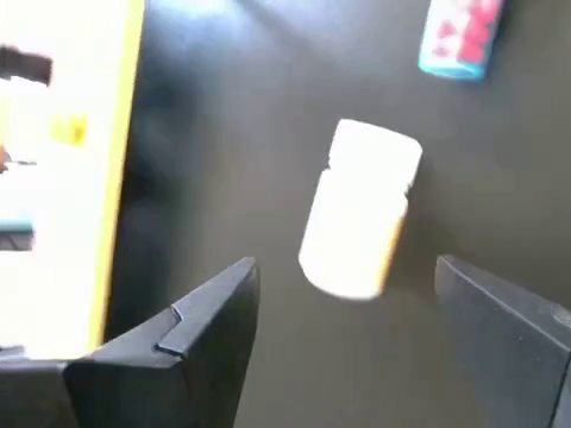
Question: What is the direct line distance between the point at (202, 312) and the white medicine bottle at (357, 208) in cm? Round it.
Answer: 8 centimetres

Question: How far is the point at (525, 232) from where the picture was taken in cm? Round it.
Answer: 12 centimetres

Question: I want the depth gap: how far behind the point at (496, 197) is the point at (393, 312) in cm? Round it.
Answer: 3 centimetres

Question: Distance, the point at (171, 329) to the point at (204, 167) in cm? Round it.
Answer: 22 centimetres

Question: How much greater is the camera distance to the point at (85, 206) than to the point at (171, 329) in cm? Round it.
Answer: 26 centimetres

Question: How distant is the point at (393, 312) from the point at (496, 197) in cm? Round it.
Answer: 6 centimetres

